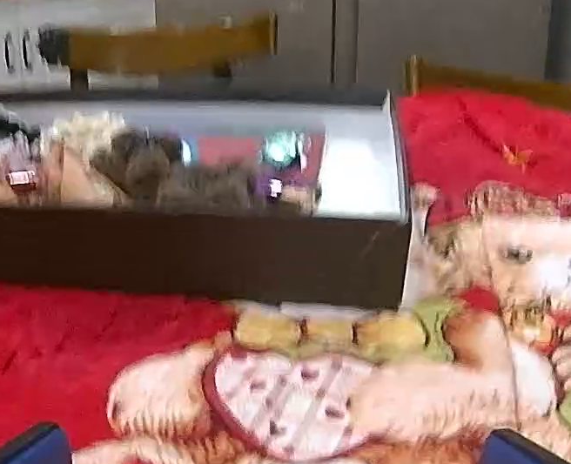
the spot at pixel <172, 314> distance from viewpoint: 26cm
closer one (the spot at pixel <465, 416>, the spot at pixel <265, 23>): The spot at pixel <465, 416>
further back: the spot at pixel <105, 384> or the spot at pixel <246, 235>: The spot at pixel <246, 235>
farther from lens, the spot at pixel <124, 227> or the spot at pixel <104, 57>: The spot at pixel <104, 57>
